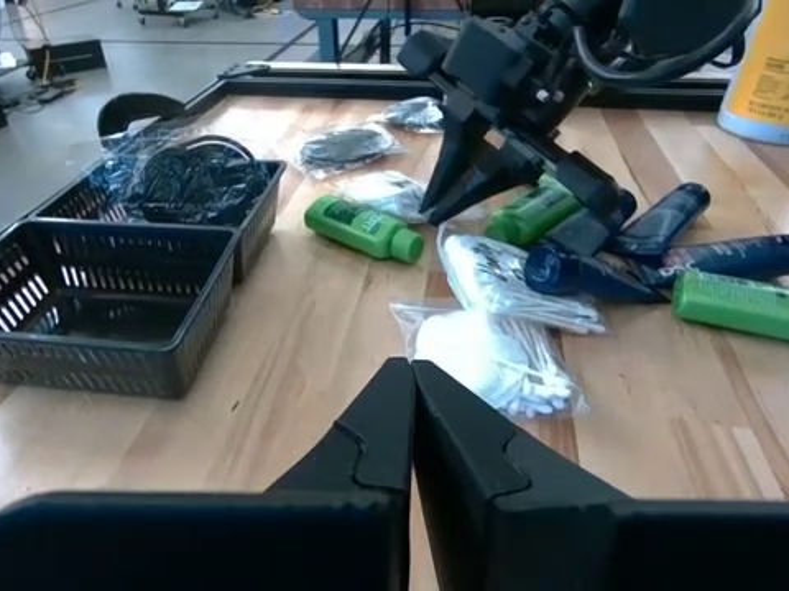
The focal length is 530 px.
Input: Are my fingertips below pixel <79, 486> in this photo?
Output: no
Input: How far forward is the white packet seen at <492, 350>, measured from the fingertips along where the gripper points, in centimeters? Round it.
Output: 17 centimeters
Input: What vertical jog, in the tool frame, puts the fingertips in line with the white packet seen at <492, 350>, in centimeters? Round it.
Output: 7 centimeters down
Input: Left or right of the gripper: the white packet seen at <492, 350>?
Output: right
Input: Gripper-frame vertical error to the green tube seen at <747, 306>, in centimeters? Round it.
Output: 6 centimeters down
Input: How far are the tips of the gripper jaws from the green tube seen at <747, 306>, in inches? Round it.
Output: 12 inches
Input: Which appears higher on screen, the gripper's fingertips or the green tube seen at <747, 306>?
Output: the green tube seen at <747, 306>
